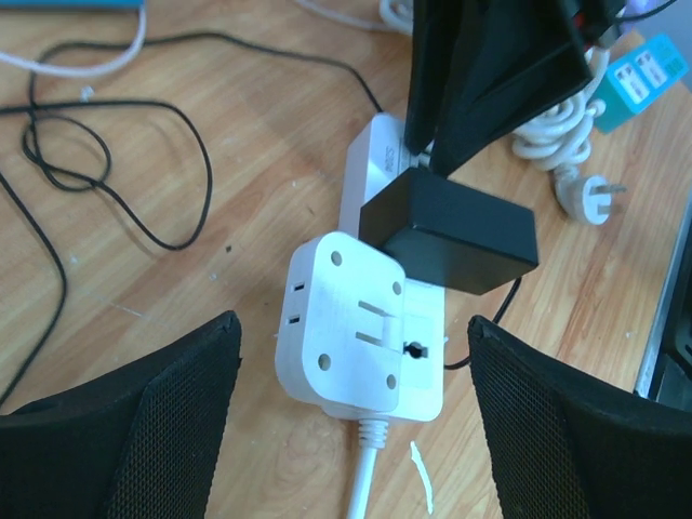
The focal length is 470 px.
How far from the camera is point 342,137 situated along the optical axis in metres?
0.28

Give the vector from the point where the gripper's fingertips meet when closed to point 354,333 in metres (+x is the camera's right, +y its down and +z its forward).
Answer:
(0.001, 0.008, 0.026)

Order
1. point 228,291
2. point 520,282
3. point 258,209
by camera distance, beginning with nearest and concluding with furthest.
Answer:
1. point 228,291
2. point 258,209
3. point 520,282

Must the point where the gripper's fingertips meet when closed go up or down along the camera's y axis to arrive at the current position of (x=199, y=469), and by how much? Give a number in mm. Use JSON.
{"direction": "down", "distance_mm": 31}

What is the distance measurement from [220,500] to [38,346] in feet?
0.30

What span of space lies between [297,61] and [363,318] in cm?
17.9

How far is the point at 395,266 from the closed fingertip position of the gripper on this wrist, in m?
0.06

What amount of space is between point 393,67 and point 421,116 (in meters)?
0.10

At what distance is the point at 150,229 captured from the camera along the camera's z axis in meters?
0.21

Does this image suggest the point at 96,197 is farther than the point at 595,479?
Yes

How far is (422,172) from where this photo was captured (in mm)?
192

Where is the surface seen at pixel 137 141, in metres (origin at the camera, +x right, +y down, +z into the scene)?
(-0.099, -0.056, 0.223)

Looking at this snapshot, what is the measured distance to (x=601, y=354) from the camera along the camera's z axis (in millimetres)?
312

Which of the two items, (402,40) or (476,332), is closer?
(476,332)

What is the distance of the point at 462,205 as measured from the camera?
0.642 feet

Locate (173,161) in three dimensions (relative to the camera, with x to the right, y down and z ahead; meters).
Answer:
(-0.083, -0.047, 0.227)

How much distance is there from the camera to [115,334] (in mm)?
191

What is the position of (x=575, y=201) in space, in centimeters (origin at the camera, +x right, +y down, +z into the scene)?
(16.2, -4.1, 32.5)

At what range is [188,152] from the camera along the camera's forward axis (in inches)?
9.14

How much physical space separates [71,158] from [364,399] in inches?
6.45

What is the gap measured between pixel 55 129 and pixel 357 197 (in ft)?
0.46

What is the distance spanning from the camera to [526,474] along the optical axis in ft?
0.32

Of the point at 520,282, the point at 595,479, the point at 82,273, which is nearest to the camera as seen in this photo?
the point at 595,479

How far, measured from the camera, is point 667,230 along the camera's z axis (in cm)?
40.2

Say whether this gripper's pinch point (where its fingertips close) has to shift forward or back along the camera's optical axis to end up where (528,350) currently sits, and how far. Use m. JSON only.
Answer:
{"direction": "back", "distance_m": 0.038}

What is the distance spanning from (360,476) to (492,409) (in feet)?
0.35
